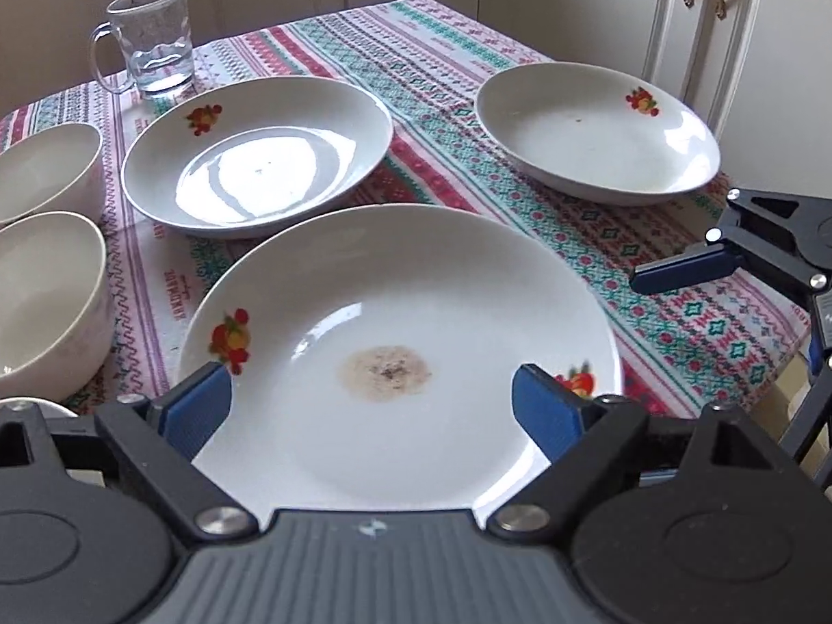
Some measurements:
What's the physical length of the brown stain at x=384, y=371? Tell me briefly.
My estimate is 1.5 inches.

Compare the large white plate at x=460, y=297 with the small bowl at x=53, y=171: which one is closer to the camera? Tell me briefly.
The large white plate is the nearer one.

